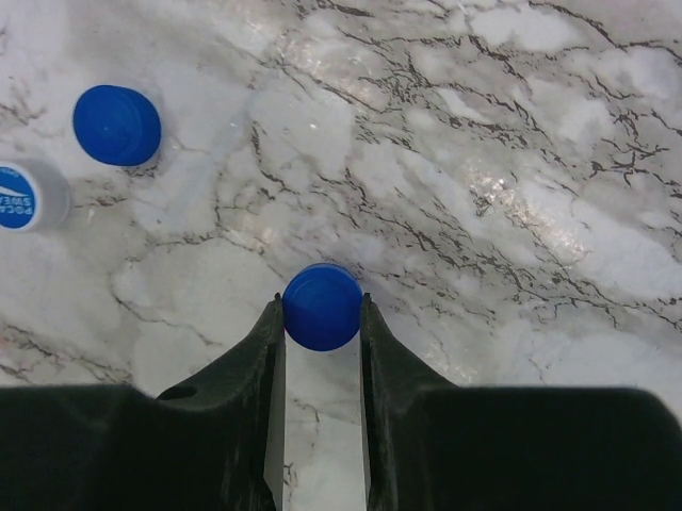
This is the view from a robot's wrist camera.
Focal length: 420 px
Question: Check the distance from my fingertips to the plain blue round cap at (323, 297). Reply in plain English.
Answer: Around 1.0 centimetres, I'd say.

Question: Sideways, where's the blue label at (17, 199) compared to the fingertips? Reply in plain English.
Answer: Roughly 12.3 centimetres to the left.

Question: The blue label at (17, 199): how far in front of the fingers, along the direction the hand points? Reply in plain English.
Answer: About 4.3 centimetres.

